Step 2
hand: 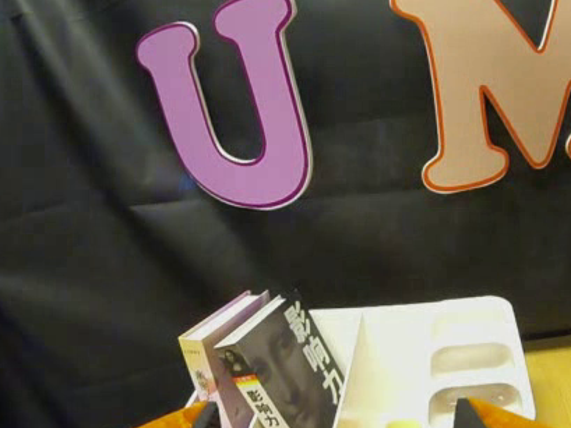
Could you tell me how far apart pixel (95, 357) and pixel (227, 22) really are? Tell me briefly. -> Straight-line distance, pixel (95, 357) to pixel (227, 22): 68.1 cm.
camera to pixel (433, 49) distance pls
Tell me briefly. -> The scene depth at pixel (433, 49) is 51.7 cm.
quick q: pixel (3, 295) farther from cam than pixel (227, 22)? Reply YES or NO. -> YES.
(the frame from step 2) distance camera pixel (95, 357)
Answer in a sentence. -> The distance between the camera and pixel (95, 357) comes out to 74.5 cm.
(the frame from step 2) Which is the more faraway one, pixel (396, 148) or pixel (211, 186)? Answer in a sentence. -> Of pixel (396, 148) and pixel (211, 186), the one sitting further away is pixel (211, 186).
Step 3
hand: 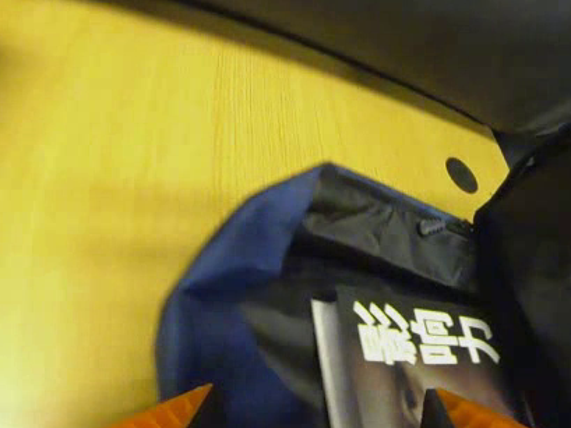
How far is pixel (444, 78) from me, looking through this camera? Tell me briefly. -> The depth of pixel (444, 78) is 46.8 cm.
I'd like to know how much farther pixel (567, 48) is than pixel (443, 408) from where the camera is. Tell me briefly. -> Relative to pixel (443, 408), pixel (567, 48) is further back by 27.3 cm.
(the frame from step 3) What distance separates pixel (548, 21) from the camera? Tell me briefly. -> Pixel (548, 21) sits 36.5 cm from the camera.
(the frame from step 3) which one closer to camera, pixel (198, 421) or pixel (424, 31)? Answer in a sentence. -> Of pixel (198, 421) and pixel (424, 31), the lower depth value goes to pixel (198, 421).
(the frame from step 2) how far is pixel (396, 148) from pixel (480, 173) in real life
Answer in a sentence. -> A straight line from pixel (480, 173) to pixel (396, 148) would be 12.2 cm long.
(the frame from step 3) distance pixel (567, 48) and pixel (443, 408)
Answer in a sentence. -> The actual distance between pixel (567, 48) and pixel (443, 408) is close to 47.8 cm.
